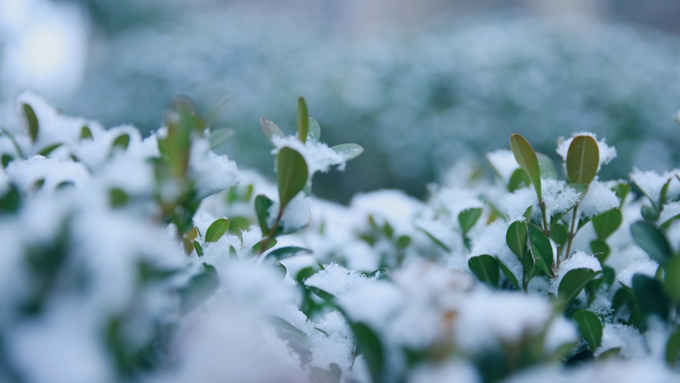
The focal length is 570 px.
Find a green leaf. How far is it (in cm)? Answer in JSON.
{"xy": [527, 160], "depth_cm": 16.8}
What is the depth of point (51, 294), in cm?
11.5
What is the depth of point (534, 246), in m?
0.17
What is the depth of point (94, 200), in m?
0.12
